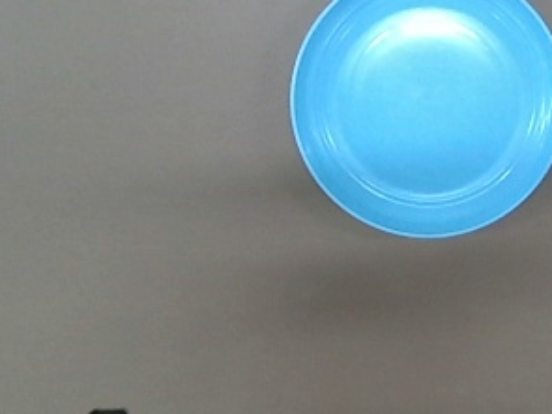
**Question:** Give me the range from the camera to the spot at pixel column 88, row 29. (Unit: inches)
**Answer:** Somewhere near 22 inches.

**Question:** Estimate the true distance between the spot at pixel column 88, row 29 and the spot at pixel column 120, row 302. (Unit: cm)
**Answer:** It comes to 21 centimetres.

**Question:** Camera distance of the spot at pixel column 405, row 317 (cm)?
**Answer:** Estimated at 57 centimetres.

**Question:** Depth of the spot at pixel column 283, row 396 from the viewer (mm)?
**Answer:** 601 millimetres from the camera.

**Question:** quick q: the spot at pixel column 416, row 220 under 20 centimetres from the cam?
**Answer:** No.

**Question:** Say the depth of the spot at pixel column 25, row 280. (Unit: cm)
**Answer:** 61 centimetres.

